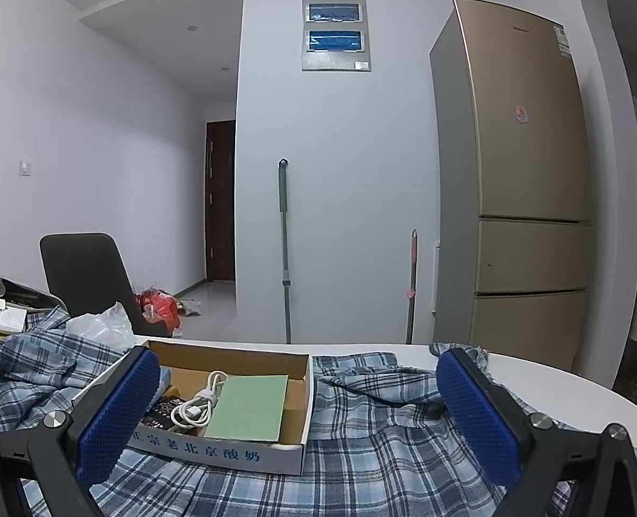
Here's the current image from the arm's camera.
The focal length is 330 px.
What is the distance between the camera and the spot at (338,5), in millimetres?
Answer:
1306 millimetres
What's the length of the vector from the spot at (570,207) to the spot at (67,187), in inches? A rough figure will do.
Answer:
106 inches
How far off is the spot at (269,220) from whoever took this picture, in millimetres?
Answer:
1477 millimetres
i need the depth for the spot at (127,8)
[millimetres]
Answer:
1457 millimetres
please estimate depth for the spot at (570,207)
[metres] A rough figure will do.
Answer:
0.90 metres
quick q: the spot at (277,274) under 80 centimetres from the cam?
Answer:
no
